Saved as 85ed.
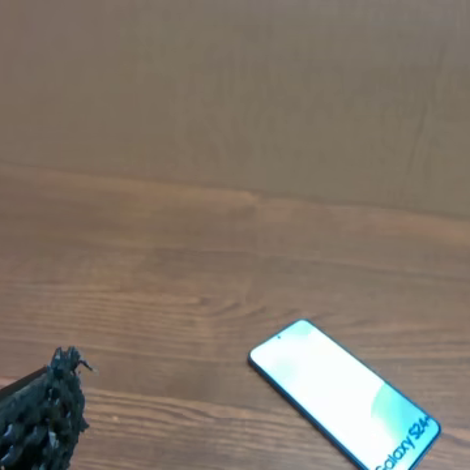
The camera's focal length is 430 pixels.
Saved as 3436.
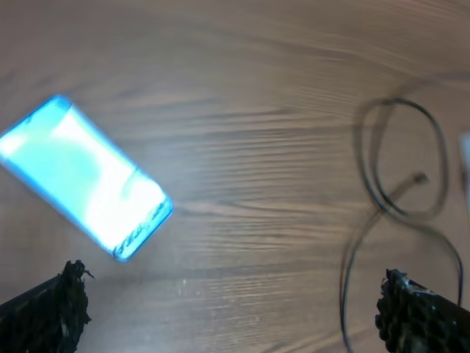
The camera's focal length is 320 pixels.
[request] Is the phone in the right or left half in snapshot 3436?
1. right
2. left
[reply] 2
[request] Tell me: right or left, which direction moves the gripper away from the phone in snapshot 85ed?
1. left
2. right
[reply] 1
